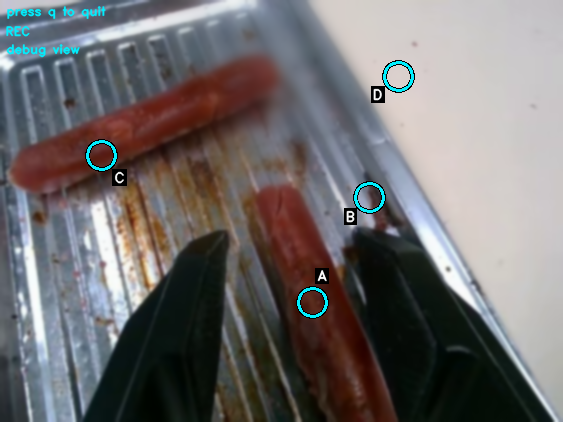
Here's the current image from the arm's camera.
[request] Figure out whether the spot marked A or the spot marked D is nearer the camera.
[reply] Pretty sure it's the spot marked A.
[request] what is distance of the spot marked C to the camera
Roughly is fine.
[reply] Its depth is about 5in.
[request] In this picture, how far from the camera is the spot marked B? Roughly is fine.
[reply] It's about 5in away.
